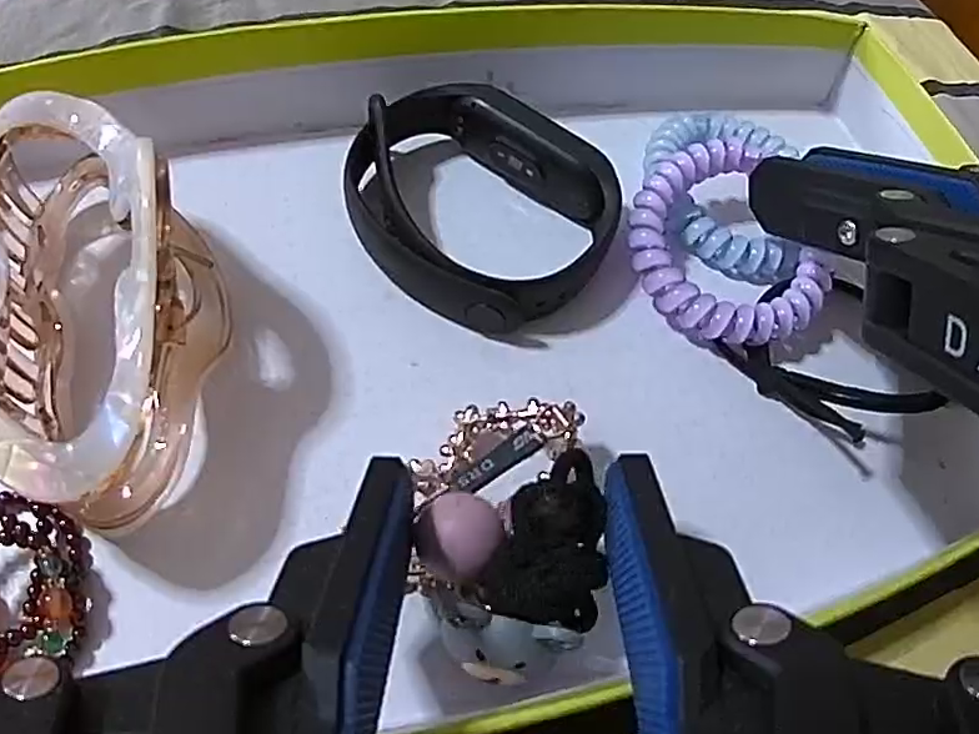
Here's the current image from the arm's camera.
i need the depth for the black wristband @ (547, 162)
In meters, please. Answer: 0.176 m
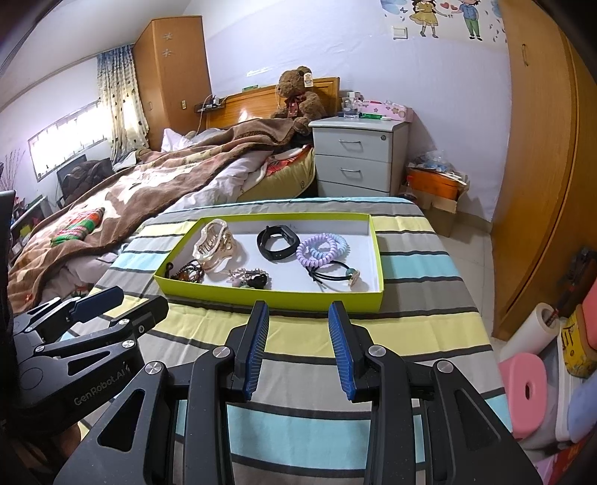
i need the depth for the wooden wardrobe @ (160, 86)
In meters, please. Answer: 1.429 m
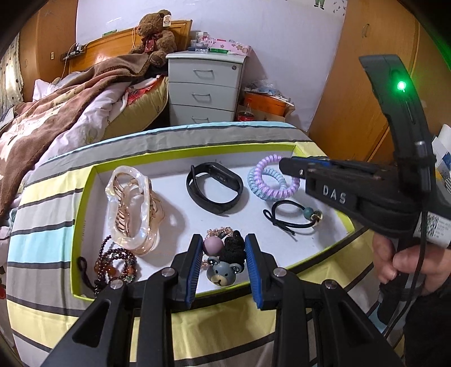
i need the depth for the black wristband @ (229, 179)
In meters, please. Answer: 0.195 m
